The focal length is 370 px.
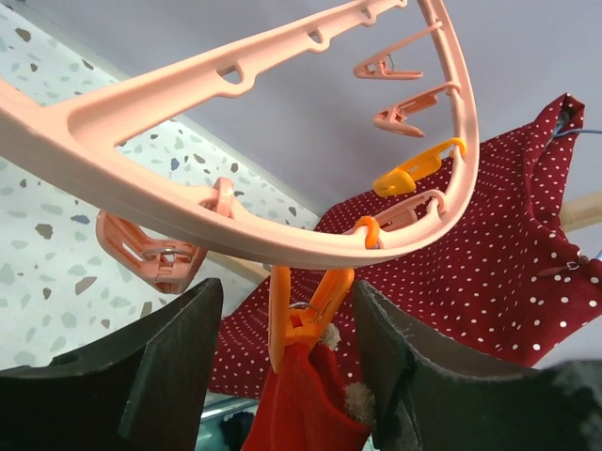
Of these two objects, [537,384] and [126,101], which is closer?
[537,384]

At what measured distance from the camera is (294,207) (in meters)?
0.669

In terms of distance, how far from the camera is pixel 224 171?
596 mm

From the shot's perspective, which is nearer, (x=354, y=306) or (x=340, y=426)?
(x=340, y=426)

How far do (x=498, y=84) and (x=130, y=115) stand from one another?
48.1 cm

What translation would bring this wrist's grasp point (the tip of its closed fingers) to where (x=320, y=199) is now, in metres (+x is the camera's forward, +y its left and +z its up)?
(0.537, -0.033, 0.078)

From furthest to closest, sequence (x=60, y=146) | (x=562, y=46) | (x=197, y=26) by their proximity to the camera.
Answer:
(x=197, y=26), (x=562, y=46), (x=60, y=146)

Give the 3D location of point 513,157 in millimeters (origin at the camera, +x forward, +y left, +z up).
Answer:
(390, -221, 76)

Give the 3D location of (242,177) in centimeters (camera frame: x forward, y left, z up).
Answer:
(61.5, 10.9, 8.6)

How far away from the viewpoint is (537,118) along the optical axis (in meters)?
0.392

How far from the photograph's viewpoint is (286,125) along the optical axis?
0.574 meters

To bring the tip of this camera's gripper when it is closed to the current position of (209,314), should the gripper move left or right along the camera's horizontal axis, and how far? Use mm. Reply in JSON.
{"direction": "left", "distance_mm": 26}

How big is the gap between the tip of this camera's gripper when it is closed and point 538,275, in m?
0.151

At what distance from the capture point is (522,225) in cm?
25.0

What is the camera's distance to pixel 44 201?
0.416 meters

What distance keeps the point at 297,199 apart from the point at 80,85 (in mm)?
373

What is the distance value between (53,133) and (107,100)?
0.017 metres

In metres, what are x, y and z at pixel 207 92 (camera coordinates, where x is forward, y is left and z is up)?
(0.110, 0.030, 0.041)

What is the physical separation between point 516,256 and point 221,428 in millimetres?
392

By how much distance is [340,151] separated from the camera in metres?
0.597

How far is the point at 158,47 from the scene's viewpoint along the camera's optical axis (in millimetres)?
507

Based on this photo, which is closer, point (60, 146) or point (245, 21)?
point (60, 146)

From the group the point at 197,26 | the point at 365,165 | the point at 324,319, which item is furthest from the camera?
the point at 365,165

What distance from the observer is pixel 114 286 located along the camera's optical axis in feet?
1.416

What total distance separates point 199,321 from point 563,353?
938mm

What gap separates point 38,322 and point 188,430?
365 millimetres

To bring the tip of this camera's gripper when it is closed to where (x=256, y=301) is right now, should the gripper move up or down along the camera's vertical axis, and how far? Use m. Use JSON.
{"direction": "down", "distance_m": 0.073}
